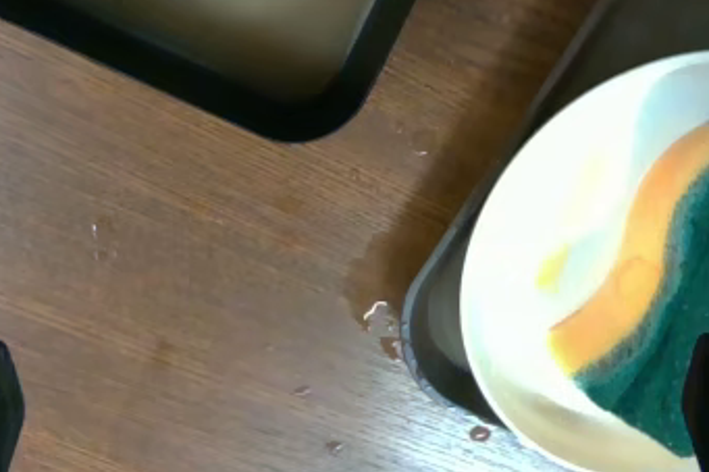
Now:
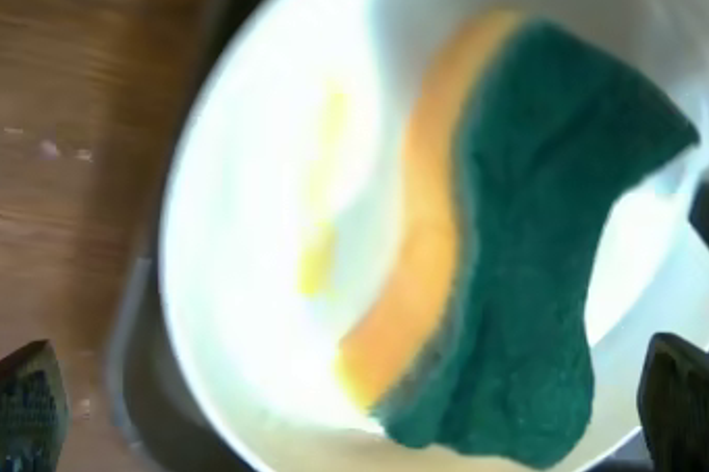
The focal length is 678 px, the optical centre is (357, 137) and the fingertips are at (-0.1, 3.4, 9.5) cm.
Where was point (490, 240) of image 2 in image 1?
[686, 281]
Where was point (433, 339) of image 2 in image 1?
[629, 338]
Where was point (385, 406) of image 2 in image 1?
[585, 375]
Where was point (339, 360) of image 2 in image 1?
[550, 339]
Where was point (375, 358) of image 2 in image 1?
[579, 342]
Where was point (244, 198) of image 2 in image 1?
[524, 210]
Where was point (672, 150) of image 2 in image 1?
out of view
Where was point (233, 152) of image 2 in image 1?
[531, 179]
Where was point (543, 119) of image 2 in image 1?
out of view
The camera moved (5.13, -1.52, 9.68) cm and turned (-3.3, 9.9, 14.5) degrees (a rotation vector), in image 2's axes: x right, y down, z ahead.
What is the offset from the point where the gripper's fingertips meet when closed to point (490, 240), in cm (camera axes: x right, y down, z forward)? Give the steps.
In image 1: (686, 281)
Lens distortion: small
Corrected for the turn = (686, 281) rotated by (3.3, -9.9, -14.5) degrees = (569, 167)
Disparity in x = 569 - 490 = 79 px
Pixels from centre = 569 - 357 = 212 px
Depth = (focal length * move right - pixels from centre * move ahead) / disparity = (678 * 5.13 - 212 * 9.68) / 79 = (3478.14 - 2052.16) / 79 = 1425.98 / 79 = 18.1 cm
Right of the camera = (x - centre x) * depth / focal length = (490 - 357) * 18.1 / 678 = 3.6 cm
Down from the camera = (y - centre y) * depth / focal length = (240 - 137) * 18.1 / 678 = 2.7 cm
From the fingertips = (right, down, depth) - fingertips = (3.6, 2.7, 18.1) - (-0.1, 3.4, 9.5) = (3.7, -0.7, 8.6) cm
If I closed now, would that point be between the fingertips? no
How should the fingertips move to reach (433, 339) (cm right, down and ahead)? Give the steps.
In image 1: (629, 338)
Lens distortion: small
Corrected for the turn = (629, 338) rotated by (3.3, -9.9, -14.5) degrees = (533, 232)
Disparity in y = 232 - 339 = -107 px
Pixels from centre = 232 - 137 = 95 px
Depth = (focal length * move down - pixels from centre * move ahead) / disparity = (678 * (-1.52) - 95 * 9.68) / (-107) = (-1030.56 - 919.6) / (-107) = -1950.16 / (-107) = 18.2 cm
Right of the camera = (x - centre x) * depth / focal length = (433 - 357) * 18.2 / 678 = 2.0 cm
Down from the camera = (y - centre y) * depth / focal length = (339 - 137) * 18.2 / 678 = 5.4 cm
From the fingertips = (right, down, depth) - fingertips = (2.0, 5.4, 18.2) - (-0.1, 3.4, 9.5) = (2.1, 2.0, 8.7) cm
If I closed now, would that point be between the fingertips? no
